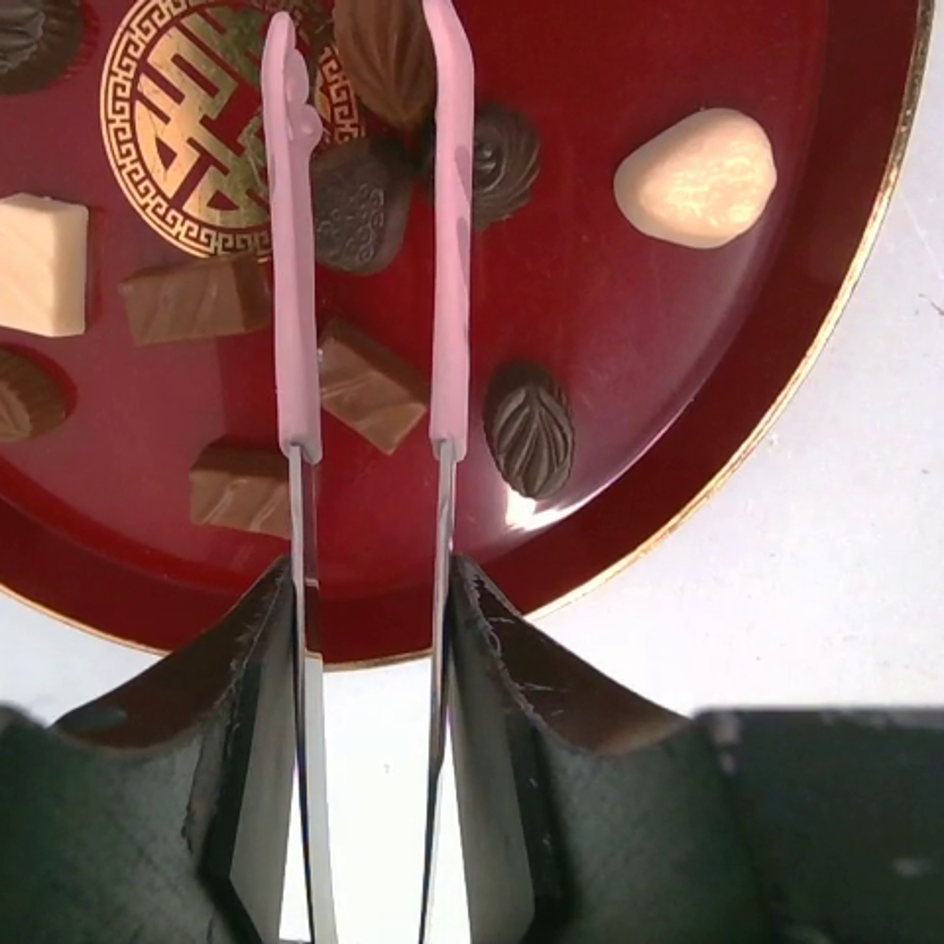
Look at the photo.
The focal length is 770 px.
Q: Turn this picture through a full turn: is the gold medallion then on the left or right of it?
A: Left
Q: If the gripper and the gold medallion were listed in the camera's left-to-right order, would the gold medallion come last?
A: No
